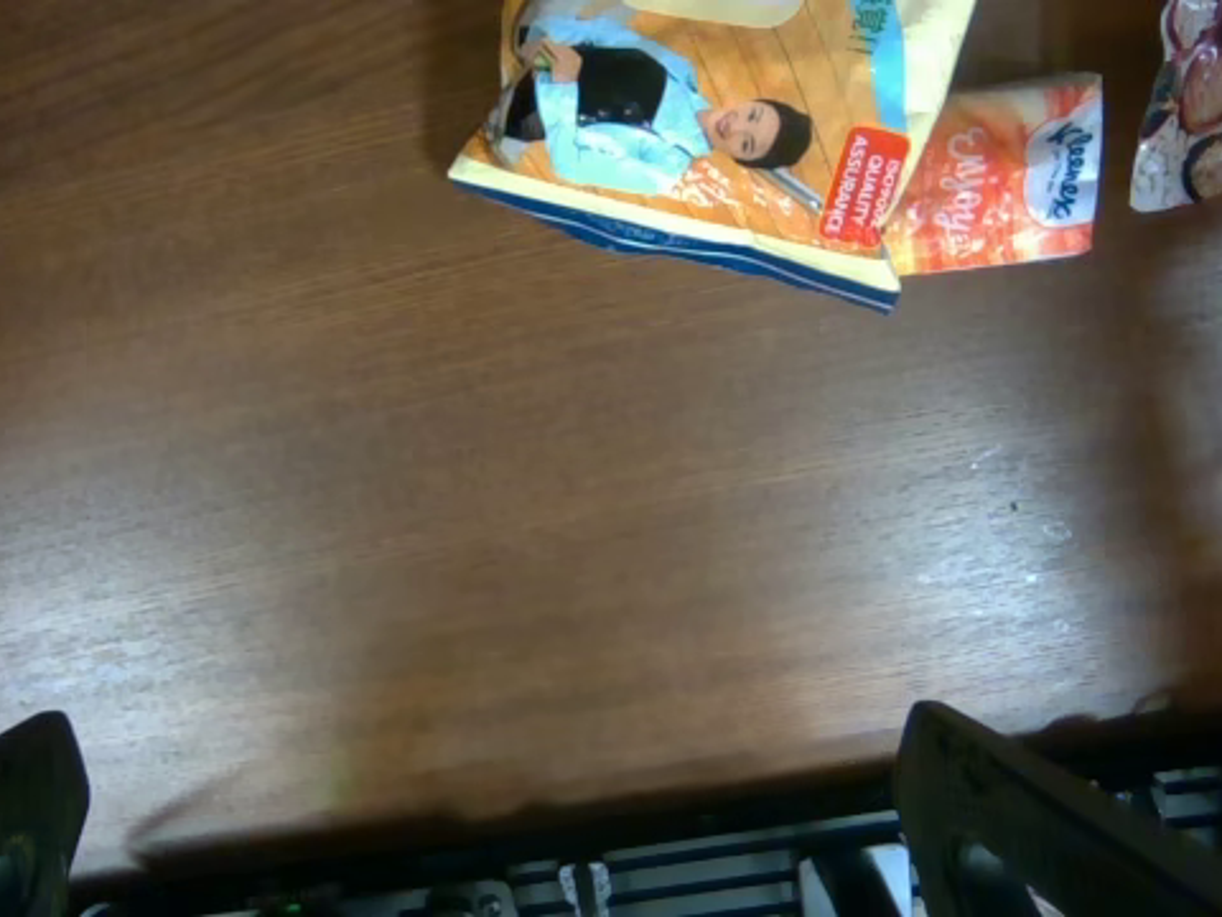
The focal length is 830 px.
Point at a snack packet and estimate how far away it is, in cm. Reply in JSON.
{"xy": [706, 131], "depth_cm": 21.6}
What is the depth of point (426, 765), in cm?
37.4
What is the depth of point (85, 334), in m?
0.30
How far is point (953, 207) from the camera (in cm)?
24.4
